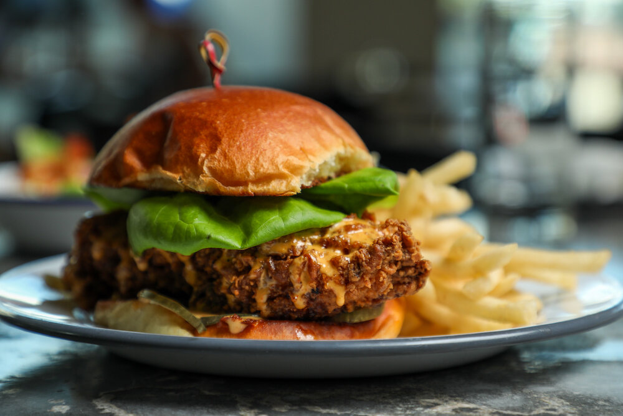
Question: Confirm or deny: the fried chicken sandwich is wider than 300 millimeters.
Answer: no

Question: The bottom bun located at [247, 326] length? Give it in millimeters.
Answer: 111 millimeters

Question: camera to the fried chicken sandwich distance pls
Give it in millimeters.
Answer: 381 millimeters

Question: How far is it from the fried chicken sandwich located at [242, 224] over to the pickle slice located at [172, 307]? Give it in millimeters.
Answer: 40 millimeters

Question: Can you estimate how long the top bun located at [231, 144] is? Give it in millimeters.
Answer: 99 millimeters

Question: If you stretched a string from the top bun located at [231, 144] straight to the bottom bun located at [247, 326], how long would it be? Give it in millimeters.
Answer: 67 millimeters

